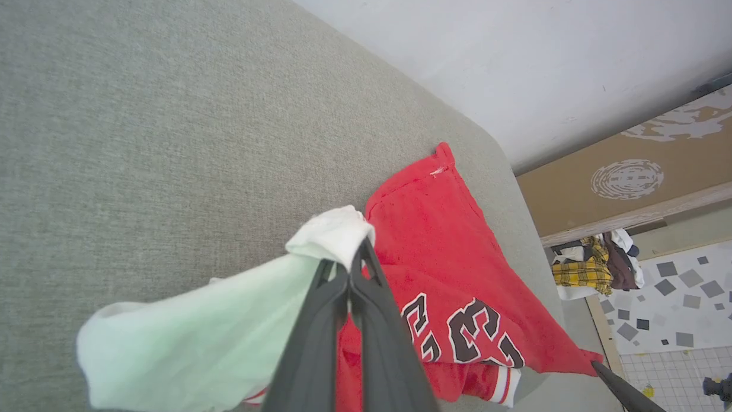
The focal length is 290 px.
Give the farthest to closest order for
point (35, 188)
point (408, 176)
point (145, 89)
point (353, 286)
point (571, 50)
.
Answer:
point (571, 50), point (408, 176), point (145, 89), point (35, 188), point (353, 286)

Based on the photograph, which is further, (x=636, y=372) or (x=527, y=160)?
(x=636, y=372)

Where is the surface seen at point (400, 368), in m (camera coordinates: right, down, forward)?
(0.007, 0.031, 0.057)

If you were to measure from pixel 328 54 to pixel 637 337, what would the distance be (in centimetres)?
213.6

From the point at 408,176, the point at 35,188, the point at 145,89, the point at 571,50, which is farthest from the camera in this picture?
the point at 571,50

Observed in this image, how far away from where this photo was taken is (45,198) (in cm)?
11.8

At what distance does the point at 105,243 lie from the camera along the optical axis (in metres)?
0.13

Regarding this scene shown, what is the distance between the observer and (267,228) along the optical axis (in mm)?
183

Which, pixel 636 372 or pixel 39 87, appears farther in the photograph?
pixel 636 372

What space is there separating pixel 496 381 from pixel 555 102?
0.82 metres

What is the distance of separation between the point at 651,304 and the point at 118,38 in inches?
89.49

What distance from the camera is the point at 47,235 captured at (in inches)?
4.54

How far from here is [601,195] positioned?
942mm

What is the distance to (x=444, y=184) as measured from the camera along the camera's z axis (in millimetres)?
340

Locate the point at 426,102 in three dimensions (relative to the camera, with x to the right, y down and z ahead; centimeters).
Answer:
(9.1, -15.8, 44.3)

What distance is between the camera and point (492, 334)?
0.27 metres

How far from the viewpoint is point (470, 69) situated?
65.5 centimetres

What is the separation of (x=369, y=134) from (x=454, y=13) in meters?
0.40

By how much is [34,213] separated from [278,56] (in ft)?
0.67

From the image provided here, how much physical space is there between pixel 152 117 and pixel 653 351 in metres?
2.25

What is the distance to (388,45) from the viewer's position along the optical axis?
0.56 metres

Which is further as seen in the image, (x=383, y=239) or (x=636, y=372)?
(x=636, y=372)

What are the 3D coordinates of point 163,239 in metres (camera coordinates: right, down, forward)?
(-0.102, 0.017, 0.144)
